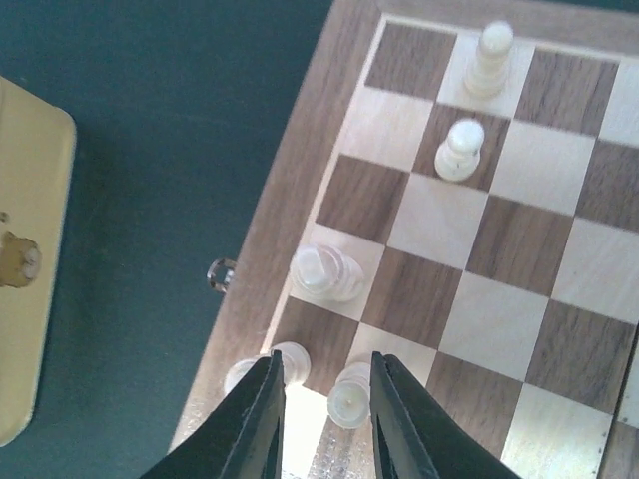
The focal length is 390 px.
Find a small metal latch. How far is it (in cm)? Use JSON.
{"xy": [223, 263], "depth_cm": 17.0}
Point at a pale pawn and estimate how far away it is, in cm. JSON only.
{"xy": [486, 72], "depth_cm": 14.1}
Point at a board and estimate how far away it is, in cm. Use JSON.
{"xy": [502, 271], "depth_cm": 14.0}
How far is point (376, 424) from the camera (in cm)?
8.7
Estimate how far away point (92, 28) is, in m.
0.23
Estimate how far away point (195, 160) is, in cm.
20.0
